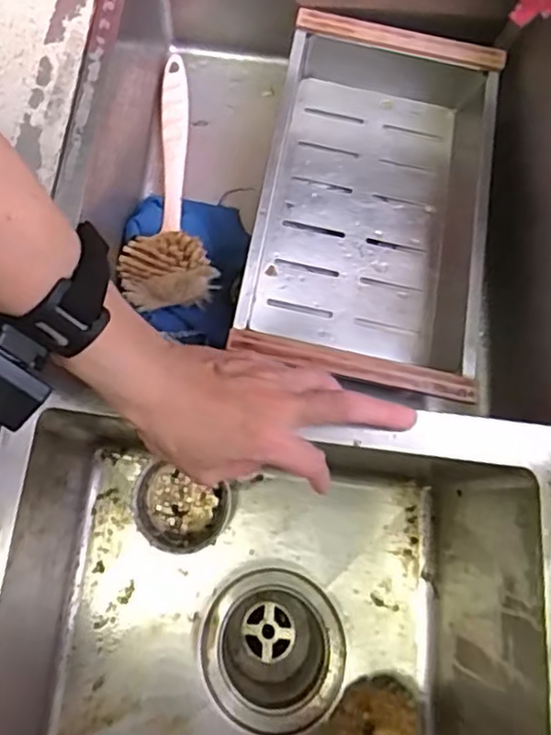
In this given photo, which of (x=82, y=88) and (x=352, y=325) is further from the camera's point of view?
(x=352, y=325)

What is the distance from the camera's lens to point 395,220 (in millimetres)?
650

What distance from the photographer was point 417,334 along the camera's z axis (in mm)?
637

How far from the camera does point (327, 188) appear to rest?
2.120ft

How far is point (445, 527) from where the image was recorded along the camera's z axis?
0.593m

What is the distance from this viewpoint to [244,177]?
63.8 cm

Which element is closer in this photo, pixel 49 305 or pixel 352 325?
pixel 49 305

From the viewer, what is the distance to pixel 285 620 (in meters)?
0.651

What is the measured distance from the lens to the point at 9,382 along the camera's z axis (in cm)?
33.4

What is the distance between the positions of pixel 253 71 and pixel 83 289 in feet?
1.437

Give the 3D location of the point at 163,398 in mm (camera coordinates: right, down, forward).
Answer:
(-64, 14, 376)

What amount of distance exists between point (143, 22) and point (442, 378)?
43.9 cm

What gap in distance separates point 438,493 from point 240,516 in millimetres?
165

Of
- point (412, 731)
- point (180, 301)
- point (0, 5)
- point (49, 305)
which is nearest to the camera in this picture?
point (49, 305)

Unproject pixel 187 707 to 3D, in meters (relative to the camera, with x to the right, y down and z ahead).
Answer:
(-0.071, 0.251, 0.566)

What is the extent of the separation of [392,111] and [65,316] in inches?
18.98

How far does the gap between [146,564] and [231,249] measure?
27.7 cm

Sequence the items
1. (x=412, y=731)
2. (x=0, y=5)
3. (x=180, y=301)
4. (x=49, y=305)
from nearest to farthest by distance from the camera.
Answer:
(x=49, y=305), (x=0, y=5), (x=412, y=731), (x=180, y=301)

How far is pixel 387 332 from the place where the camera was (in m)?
0.633

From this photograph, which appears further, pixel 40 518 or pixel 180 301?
pixel 180 301

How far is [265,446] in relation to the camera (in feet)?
1.284

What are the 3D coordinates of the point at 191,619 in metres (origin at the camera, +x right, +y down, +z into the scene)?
(-0.071, 0.193, 0.576)

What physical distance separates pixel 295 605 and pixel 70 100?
472 mm
